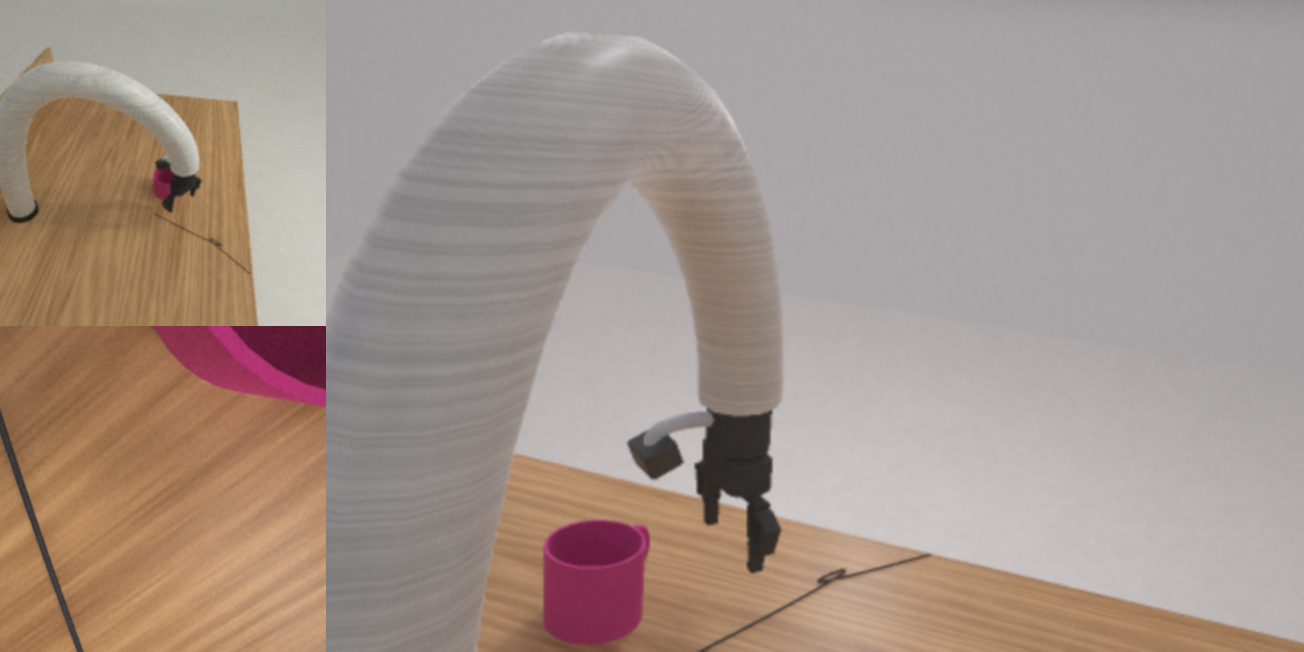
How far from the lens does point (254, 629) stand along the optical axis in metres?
0.196

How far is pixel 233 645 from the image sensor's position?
19.8cm

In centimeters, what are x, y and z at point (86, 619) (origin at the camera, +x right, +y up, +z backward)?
(-3.5, -6.0, -18.7)

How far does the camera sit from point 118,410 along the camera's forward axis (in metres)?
0.165

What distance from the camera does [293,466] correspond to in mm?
178

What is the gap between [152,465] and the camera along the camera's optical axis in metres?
0.171

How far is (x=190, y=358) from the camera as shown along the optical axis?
0.136 m

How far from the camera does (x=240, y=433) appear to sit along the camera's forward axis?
172 millimetres

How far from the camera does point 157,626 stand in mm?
191

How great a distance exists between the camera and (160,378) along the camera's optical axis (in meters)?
0.163
